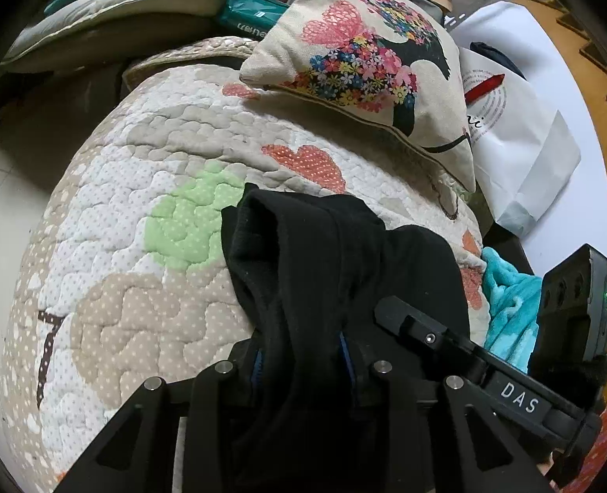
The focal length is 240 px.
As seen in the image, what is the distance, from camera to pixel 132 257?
0.362 feet

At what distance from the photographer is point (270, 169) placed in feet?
0.59

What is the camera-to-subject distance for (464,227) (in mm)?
397

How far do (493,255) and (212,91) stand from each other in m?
0.49

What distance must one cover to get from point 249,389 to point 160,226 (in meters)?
0.11

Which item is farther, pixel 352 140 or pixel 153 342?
pixel 352 140

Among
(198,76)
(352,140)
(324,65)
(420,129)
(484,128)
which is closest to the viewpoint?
(324,65)

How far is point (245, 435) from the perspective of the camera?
2.71 inches

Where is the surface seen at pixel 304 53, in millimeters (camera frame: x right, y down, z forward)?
(1, -187, 178)

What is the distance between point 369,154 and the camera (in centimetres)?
29.2

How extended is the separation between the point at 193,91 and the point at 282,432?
282 mm

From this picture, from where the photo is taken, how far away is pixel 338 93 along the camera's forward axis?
0.685 ft

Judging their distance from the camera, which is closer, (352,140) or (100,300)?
(100,300)

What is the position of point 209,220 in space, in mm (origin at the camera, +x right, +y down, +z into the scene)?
(-60, -17, 146)

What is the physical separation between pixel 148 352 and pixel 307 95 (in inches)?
9.97

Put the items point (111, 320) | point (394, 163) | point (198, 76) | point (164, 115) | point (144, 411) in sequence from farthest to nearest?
point (394, 163) > point (198, 76) > point (164, 115) > point (111, 320) > point (144, 411)

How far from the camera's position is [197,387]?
5.9 centimetres

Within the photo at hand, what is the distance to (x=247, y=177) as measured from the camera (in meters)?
0.17

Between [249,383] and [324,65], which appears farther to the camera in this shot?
[324,65]

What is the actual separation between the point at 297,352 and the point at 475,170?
57.1cm

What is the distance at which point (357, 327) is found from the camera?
0.369 ft

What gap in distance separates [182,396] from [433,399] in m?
0.08

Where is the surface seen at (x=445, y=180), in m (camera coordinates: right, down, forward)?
(0.284, -0.136, 0.412)
